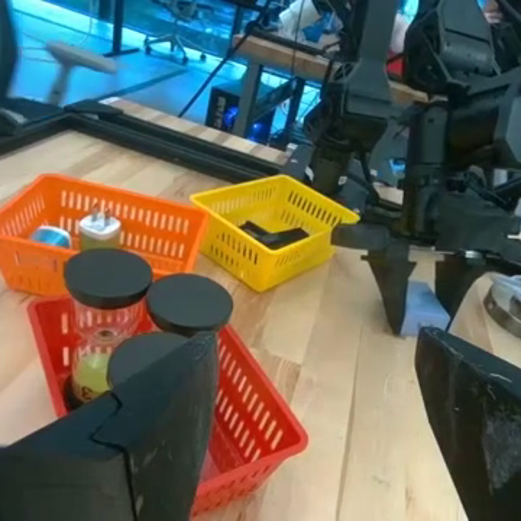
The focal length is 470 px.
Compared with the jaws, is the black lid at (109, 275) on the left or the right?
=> left
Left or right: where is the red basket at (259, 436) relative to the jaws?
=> left
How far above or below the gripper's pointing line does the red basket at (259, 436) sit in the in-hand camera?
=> down 0.132 meters
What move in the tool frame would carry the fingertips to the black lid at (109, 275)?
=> left 0.102 meters, down 0.035 meters, forward 0.135 meters
